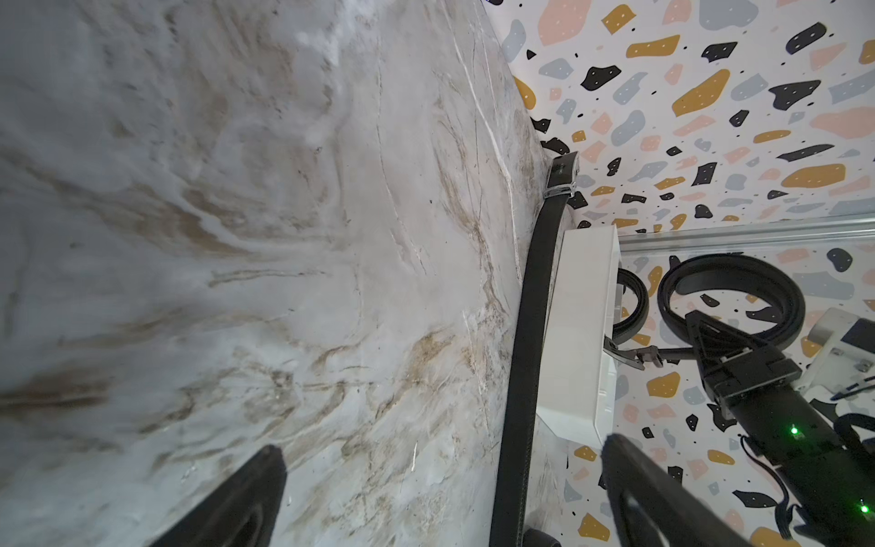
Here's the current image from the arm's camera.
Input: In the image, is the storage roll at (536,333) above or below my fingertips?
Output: Above.
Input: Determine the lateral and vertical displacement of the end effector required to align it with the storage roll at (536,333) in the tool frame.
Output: 12.5cm right; 12.6cm down.
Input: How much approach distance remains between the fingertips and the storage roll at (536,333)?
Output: About 23.9cm.
